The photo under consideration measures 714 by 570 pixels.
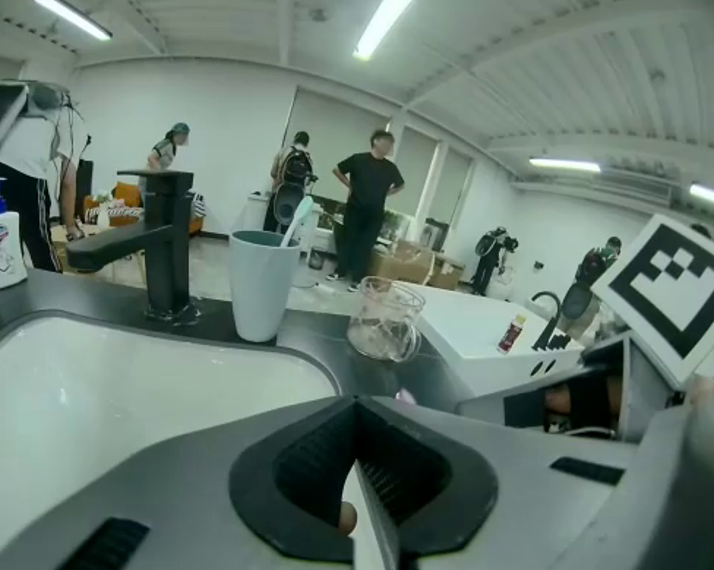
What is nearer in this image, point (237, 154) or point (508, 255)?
point (237, 154)

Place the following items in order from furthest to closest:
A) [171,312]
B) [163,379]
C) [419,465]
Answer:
[171,312] > [163,379] > [419,465]

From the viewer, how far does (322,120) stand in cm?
292.6

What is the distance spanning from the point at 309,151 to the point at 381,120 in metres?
1.30

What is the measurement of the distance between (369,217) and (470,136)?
277.6 cm

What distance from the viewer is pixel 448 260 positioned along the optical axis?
11.241 feet

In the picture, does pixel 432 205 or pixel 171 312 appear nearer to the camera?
pixel 171 312

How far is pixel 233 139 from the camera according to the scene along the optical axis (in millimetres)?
2577

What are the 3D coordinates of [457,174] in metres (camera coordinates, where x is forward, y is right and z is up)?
(3.800, 1.923, 2.128)

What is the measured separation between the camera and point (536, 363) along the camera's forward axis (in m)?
0.94

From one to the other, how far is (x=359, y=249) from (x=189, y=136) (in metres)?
2.94

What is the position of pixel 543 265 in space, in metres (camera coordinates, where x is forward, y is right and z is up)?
(3.612, 3.676, 0.406)

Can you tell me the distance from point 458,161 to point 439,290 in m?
3.58

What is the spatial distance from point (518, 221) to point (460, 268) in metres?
2.29

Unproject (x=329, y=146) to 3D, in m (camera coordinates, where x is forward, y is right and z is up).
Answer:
(3.124, -0.415, 2.169)

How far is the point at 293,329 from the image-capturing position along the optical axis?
11.55 inches

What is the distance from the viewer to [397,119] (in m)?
3.10

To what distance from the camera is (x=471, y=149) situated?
3.58 meters

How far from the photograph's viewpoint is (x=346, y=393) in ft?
0.70

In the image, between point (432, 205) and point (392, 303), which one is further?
point (432, 205)

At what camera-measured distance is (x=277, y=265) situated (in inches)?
8.27

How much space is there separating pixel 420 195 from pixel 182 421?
429.2 cm

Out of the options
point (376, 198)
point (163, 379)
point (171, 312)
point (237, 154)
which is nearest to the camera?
point (163, 379)
